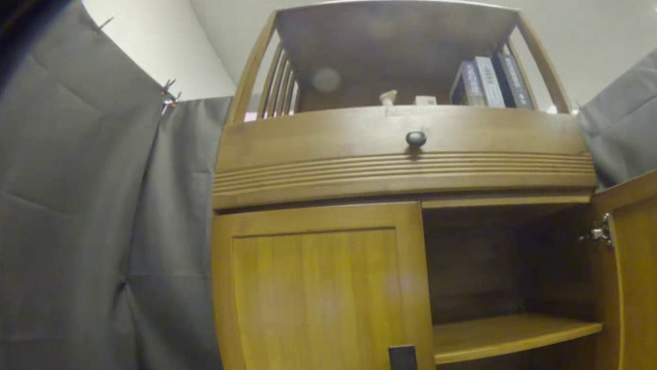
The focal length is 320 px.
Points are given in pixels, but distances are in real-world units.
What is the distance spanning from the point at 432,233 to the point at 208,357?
84.3 cm

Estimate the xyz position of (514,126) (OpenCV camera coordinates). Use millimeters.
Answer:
(274, -115, 409)

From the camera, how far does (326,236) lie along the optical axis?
0.368 metres

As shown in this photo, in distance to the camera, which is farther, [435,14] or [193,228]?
[193,228]

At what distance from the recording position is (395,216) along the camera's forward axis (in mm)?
372

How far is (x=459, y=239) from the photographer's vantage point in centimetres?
66.9

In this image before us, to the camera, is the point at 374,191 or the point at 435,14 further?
the point at 435,14

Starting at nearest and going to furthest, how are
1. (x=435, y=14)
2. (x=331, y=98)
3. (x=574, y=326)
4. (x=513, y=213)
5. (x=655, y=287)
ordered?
(x=655, y=287)
(x=574, y=326)
(x=513, y=213)
(x=435, y=14)
(x=331, y=98)

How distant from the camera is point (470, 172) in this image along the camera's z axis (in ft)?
1.268

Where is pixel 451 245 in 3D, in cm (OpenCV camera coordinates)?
(28.5, 15.8, 66.7)

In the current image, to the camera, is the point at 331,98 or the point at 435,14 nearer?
the point at 435,14

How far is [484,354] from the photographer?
0.997 feet

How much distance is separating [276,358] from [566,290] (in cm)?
49.9

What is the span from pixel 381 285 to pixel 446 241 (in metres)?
0.398

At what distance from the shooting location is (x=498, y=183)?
1.219 feet

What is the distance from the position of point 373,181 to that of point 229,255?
0.213 metres

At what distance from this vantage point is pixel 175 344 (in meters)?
0.841

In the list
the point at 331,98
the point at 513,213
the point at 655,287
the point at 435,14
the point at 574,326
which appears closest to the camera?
the point at 655,287

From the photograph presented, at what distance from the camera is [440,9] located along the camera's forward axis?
0.624 metres

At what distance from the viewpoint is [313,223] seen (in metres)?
0.380

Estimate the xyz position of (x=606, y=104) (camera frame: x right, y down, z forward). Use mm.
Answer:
(1302, -562, 1047)

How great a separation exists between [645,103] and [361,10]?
1213 millimetres

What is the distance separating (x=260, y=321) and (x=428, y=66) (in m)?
0.850
